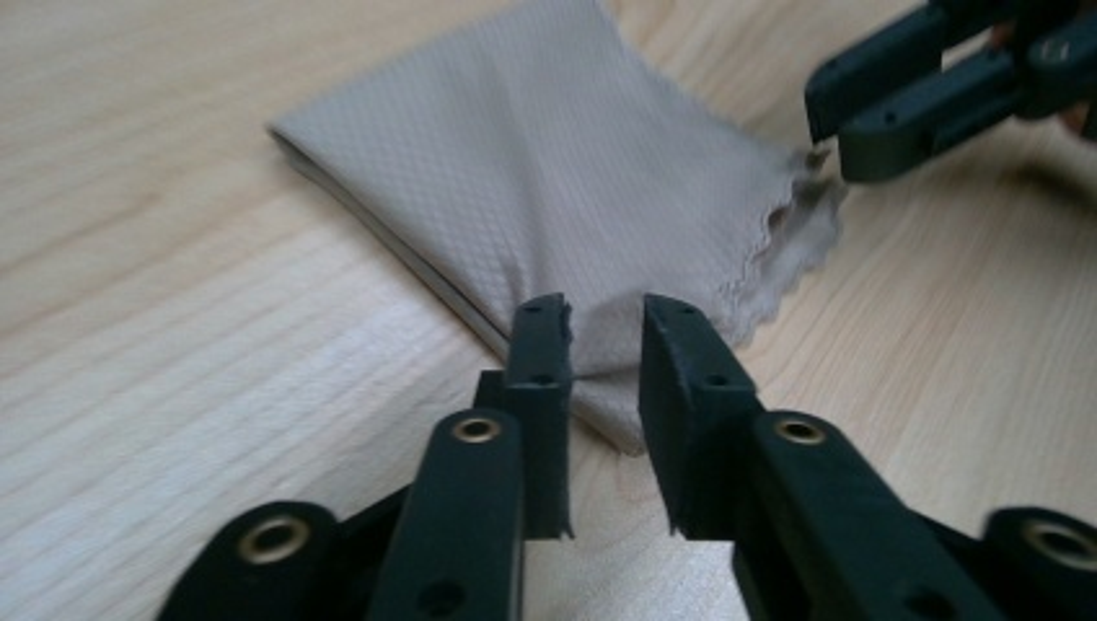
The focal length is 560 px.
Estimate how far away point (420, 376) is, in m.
0.128
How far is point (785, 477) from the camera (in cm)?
6.0
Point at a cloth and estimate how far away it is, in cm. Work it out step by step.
Location: (523, 159)
Opposite edges: (427, 46), (742, 337)
Apparent size = sqrt((742 - 427)^2 + (337 - 46)^2) = 429 px
Actual size ≈ 12.6 cm
Distance = focal length * actual size / apparent size = 560 * 12.6 / 429 = 16.4 cm
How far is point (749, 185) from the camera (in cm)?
18.6
